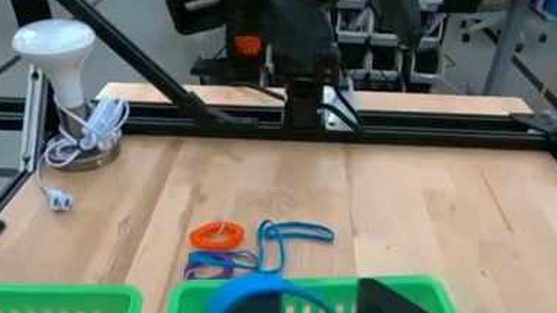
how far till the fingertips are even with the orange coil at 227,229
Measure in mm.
392 mm
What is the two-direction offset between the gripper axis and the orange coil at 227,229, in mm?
62 mm left, 141 mm down
